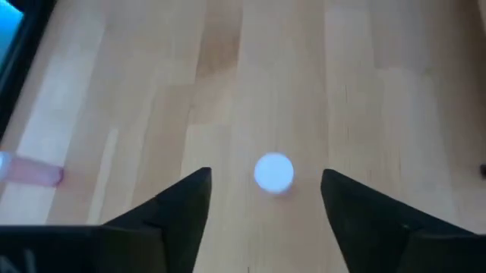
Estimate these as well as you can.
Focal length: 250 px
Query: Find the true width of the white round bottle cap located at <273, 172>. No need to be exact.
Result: 1 in.
